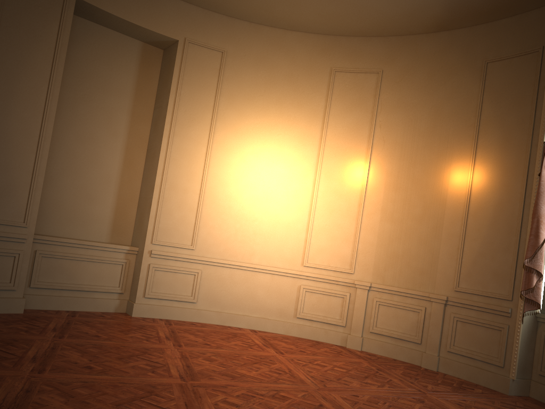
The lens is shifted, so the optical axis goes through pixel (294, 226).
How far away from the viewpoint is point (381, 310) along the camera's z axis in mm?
6119

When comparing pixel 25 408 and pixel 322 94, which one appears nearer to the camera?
pixel 25 408

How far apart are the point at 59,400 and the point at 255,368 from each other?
1.88 meters

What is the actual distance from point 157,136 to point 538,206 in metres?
4.78

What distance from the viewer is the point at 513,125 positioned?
5354mm

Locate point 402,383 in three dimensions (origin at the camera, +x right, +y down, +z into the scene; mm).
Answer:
(1078, 1573, 4719)

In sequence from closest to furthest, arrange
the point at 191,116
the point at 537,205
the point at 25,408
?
the point at 25,408 → the point at 537,205 → the point at 191,116

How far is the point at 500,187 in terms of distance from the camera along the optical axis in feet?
17.6

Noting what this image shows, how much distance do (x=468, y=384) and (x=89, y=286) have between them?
4692 millimetres

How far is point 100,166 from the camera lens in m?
6.33

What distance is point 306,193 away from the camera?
6599 millimetres

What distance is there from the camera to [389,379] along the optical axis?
15.8 feet

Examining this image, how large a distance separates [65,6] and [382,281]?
5.05 metres

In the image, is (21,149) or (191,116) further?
(191,116)

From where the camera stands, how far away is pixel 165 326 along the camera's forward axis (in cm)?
580

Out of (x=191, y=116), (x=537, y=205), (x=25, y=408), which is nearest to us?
(x=25, y=408)

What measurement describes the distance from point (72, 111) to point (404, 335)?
16.8ft

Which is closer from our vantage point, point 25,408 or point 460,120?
point 25,408

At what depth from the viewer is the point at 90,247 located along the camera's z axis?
6018mm

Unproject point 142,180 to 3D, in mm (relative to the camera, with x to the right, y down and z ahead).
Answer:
(-2145, -642, 6665)

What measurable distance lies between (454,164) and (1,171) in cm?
517

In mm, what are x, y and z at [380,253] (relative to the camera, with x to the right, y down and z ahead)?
(1131, 361, 6211)

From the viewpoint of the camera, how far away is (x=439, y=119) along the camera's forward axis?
19.7 ft
